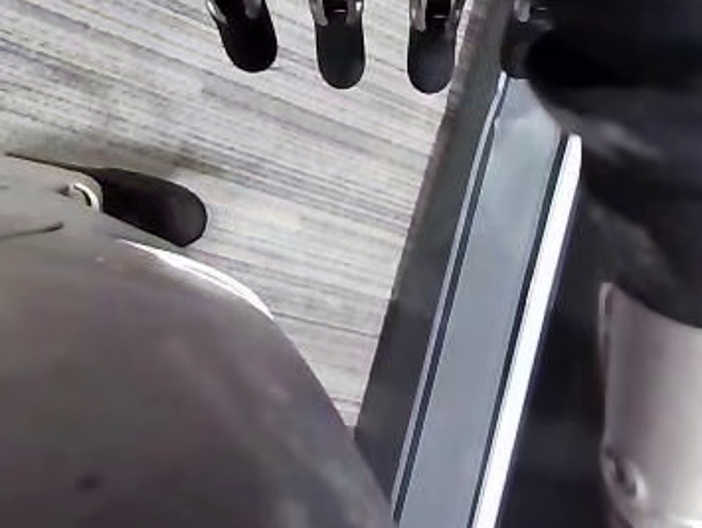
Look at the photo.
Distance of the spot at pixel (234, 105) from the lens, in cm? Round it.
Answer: 60cm
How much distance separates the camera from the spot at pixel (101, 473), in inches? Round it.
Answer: 4in
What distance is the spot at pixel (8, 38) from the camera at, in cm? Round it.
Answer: 54cm
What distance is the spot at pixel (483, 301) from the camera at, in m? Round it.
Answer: 0.56m
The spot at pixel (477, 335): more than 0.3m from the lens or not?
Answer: Yes
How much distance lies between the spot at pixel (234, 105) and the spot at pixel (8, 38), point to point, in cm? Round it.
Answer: 19cm
